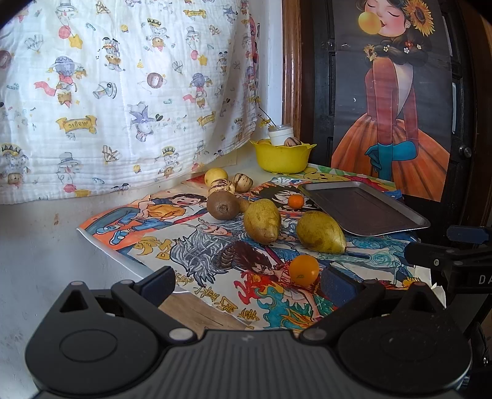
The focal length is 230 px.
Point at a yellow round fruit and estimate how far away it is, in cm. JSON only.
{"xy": [217, 171], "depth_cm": 55.1}
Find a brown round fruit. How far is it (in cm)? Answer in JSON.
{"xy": [223, 204], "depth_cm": 36.4}
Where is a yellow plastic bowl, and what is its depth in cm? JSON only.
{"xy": [275, 160], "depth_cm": 69.8}
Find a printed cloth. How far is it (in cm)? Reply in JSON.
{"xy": [117, 94], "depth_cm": 30.7}
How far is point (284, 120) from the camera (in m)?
0.844
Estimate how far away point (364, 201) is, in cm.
49.1
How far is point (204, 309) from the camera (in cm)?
18.7
